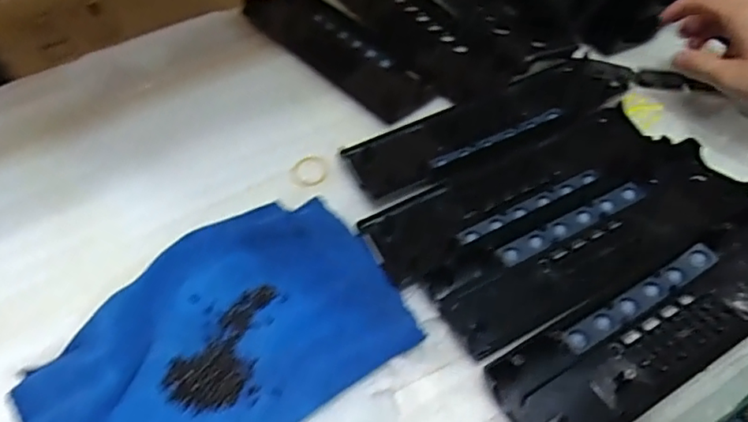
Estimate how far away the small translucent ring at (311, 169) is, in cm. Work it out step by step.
Edges: (290, 171), (327, 171)
Real span ≈ 3.1 cm
Apparent span = 327 - 290 = 37 px
Focal length ≈ 590 px
Depth = focal length * real span / apparent span = 590 * 3.1 / 37 = 49.4 cm
